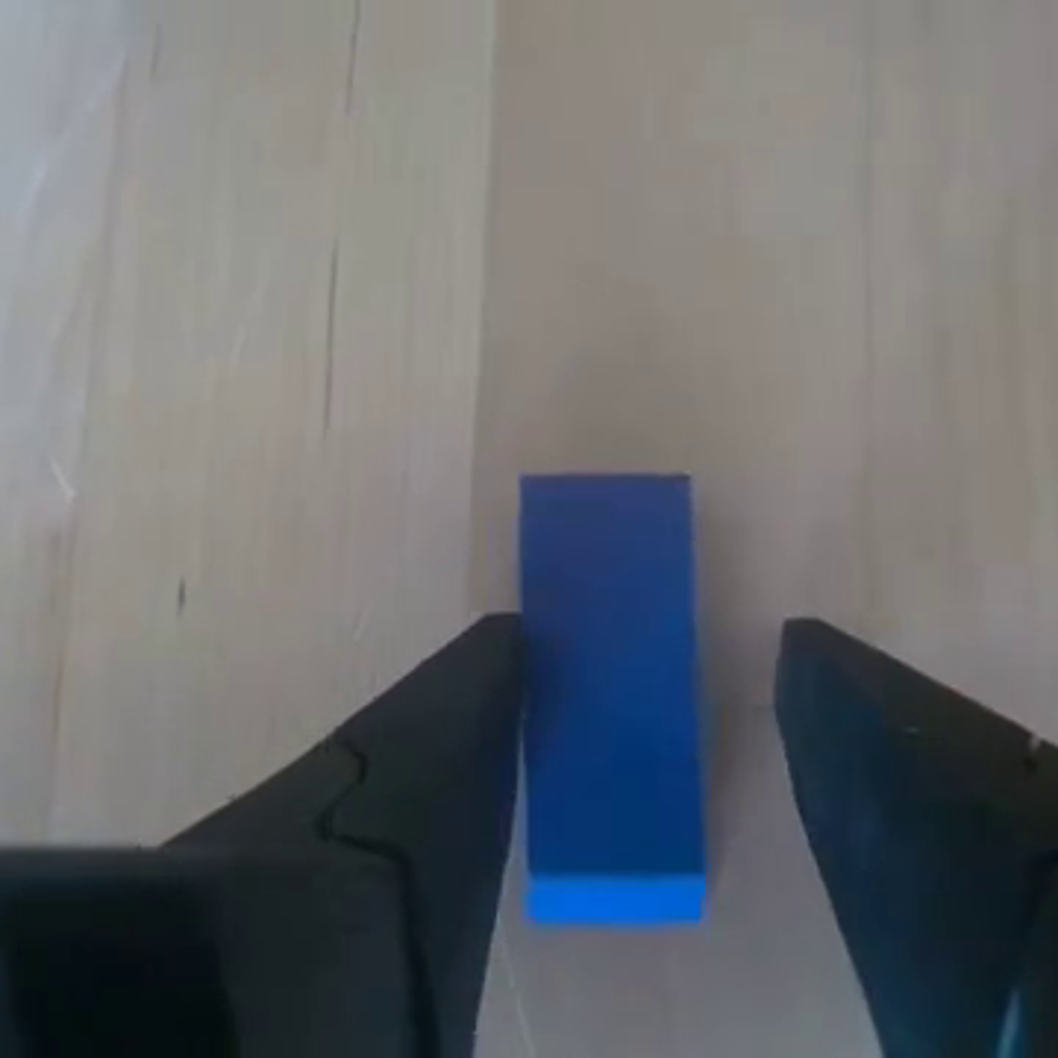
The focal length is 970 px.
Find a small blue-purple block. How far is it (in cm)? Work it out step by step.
Position in the image: (609, 692)
Edge pixels: (606, 476), (618, 928)
Size in pixels = √((618 - 606)² + (928 - 476)²) = 452 px
Actual size ≈ 4.6 cm
Distance from the camera = focal length × actual size / size in pixels = 970 × 4.6 / 452 = 9.9 cm
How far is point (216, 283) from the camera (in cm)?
11.1
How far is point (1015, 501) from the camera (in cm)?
10.7
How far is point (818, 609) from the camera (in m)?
0.106
